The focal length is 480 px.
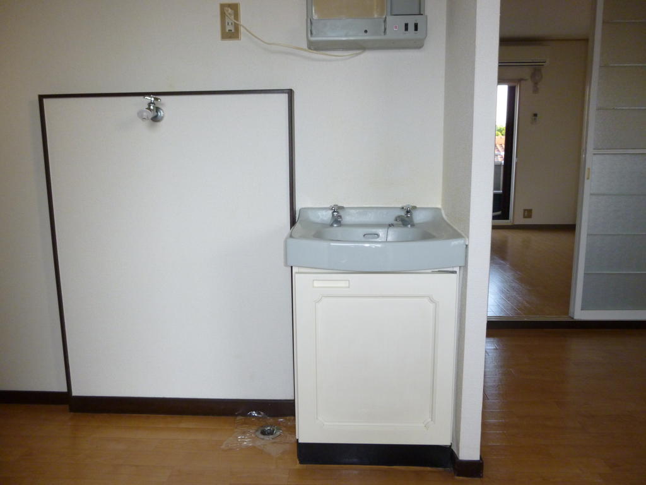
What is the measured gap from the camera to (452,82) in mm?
1871

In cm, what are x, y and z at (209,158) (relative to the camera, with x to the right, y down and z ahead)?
(-48, -35, 201)

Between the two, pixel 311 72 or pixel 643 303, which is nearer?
pixel 311 72

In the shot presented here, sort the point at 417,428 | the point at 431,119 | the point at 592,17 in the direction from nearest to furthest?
1. the point at 417,428
2. the point at 431,119
3. the point at 592,17

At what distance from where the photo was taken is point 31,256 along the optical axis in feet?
7.19

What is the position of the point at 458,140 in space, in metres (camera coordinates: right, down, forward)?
(0.50, -0.38, 1.76)

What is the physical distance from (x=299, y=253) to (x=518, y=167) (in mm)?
6476

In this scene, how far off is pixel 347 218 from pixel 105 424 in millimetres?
1408

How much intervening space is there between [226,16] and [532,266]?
4123 millimetres

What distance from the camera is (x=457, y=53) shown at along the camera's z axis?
70.0 inches

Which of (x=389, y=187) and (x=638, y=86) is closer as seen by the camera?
(x=389, y=187)

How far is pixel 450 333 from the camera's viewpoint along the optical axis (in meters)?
1.68

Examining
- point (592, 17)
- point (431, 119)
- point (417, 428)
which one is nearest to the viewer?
point (417, 428)

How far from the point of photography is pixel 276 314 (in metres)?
2.10

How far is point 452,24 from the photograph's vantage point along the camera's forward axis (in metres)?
1.86

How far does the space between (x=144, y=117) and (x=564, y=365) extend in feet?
8.21

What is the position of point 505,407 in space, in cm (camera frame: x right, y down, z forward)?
(86, 77, 224)

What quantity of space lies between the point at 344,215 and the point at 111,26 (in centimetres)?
128

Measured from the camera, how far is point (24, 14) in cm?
205

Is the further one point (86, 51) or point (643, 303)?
point (643, 303)

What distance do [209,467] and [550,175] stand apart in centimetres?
692

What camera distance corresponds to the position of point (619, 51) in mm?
3082

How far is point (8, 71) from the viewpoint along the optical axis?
209 centimetres
